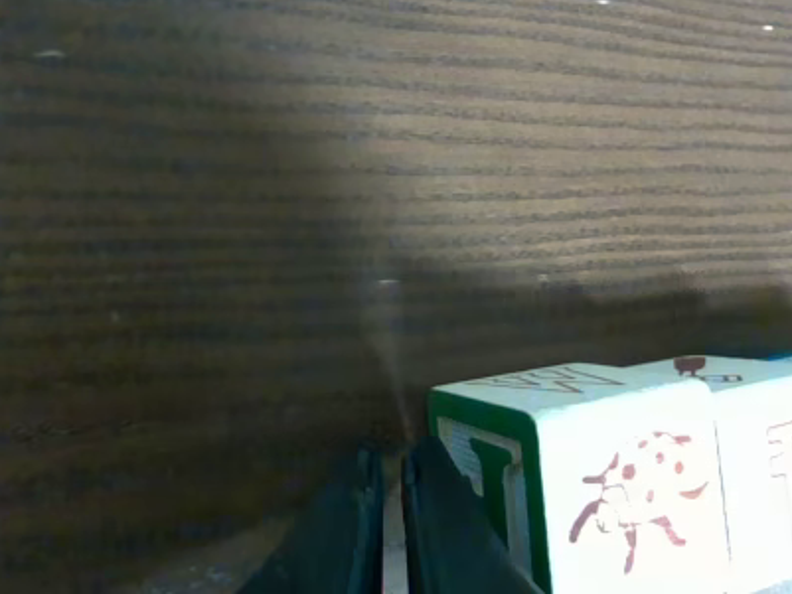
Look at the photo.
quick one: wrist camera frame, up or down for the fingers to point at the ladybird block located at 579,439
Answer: Up.
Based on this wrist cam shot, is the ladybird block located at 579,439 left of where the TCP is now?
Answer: Nope.
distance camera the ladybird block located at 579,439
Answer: ~3.1 inches.
